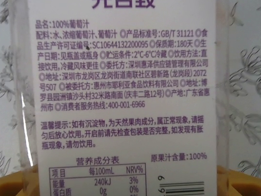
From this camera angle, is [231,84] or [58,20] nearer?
[58,20]

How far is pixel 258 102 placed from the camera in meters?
0.100

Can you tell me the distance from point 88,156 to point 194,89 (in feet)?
0.122

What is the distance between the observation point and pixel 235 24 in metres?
0.098

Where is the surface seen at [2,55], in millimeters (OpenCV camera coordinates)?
(-62, -20, 91)

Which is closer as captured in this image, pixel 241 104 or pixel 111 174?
pixel 111 174

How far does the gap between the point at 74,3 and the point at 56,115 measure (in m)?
0.032

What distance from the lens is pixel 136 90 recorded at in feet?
0.183

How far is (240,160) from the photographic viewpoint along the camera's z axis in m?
0.100

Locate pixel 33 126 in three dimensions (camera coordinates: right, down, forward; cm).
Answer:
(-2.8, 0.8, 5.4)

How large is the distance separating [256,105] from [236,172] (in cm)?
4.2

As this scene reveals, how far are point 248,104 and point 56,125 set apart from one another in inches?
3.74

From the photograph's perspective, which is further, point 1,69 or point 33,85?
point 1,69

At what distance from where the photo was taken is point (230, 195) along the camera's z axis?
6.4 centimetres

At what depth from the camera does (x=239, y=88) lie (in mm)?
99

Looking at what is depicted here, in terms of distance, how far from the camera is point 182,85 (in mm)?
57

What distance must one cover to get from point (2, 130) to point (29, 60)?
5.8 cm

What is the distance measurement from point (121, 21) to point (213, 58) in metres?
0.029

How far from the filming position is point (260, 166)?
0.331ft

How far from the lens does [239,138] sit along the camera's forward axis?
100 mm

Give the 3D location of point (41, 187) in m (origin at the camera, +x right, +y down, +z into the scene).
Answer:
(-0.026, 0.026, 0.053)
